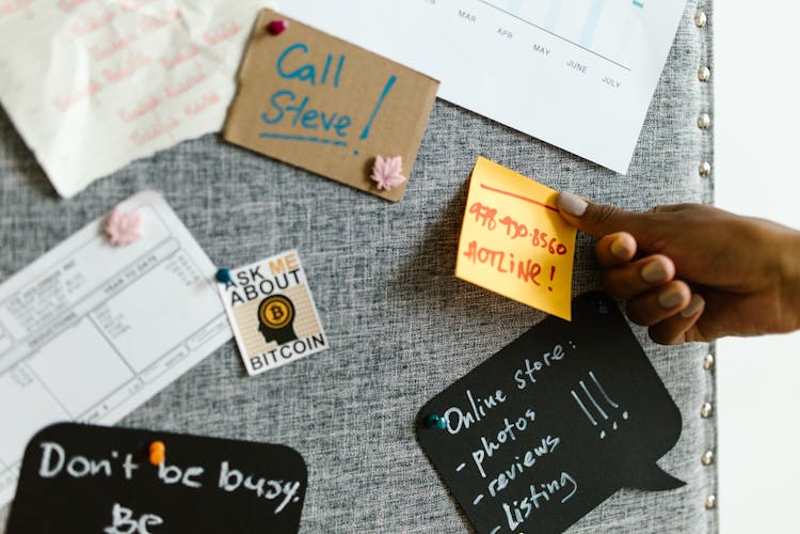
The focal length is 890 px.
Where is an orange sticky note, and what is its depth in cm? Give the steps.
Pixel: (515, 240)
Opposite edges: (477, 161), (566, 319)
Span in the image = sqrt((566 - 477)^2 + (319 - 161)^2) = 181 px
Real span ≈ 10.6 cm
Depth = focal length * real span / span in the image = 890 * 10.6 / 181 = 52.1 cm
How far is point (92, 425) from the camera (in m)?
0.455
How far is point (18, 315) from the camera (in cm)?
44.0
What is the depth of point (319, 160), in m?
0.481
